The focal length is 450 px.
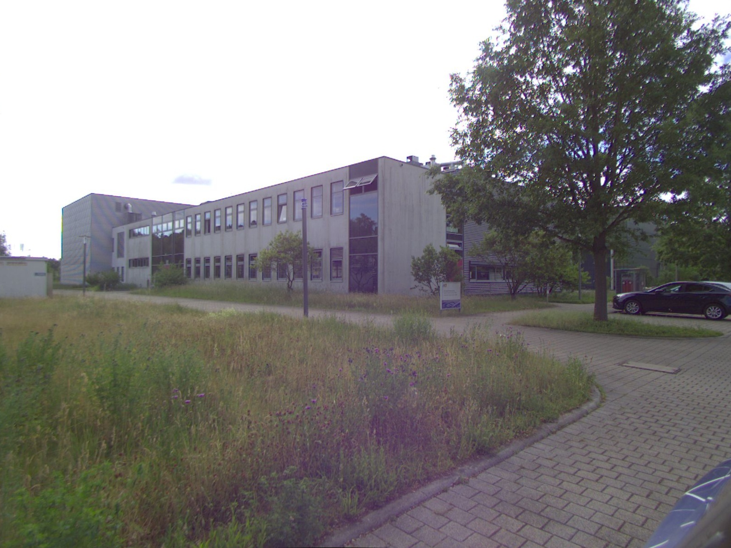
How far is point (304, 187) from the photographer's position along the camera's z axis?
30.1m

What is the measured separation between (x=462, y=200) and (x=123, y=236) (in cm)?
5243

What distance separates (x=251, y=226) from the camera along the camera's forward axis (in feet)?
113

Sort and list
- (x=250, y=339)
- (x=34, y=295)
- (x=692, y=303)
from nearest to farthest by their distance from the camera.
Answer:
(x=250, y=339) < (x=692, y=303) < (x=34, y=295)

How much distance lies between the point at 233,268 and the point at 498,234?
26699 mm

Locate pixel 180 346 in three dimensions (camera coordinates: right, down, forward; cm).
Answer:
(-318, 119, 760)

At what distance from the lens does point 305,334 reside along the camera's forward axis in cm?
961

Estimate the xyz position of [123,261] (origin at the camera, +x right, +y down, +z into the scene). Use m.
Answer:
(-30.81, -1.45, 55.58)

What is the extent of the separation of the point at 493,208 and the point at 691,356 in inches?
232

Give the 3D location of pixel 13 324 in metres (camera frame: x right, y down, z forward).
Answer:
(-8.51, 1.18, 10.42)

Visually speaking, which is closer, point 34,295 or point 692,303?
point 692,303

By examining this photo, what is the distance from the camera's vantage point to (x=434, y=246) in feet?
93.9

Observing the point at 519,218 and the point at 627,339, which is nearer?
the point at 627,339

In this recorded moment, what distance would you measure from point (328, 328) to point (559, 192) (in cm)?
853

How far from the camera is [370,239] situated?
2865 centimetres

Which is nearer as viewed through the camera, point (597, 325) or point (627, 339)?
point (627, 339)

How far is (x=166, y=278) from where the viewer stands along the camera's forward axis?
3727 centimetres

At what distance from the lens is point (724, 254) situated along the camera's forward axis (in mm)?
34172

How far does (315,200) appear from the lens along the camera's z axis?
1176 inches

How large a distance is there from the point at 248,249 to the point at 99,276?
23893 mm

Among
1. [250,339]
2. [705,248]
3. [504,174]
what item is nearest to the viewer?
[250,339]

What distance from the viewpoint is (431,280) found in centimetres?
2347

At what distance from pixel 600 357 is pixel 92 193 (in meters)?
64.4
